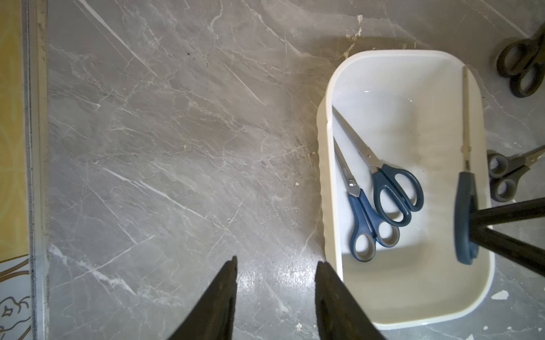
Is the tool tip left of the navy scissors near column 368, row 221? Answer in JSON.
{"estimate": true}
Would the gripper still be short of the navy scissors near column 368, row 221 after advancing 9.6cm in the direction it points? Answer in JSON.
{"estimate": true}
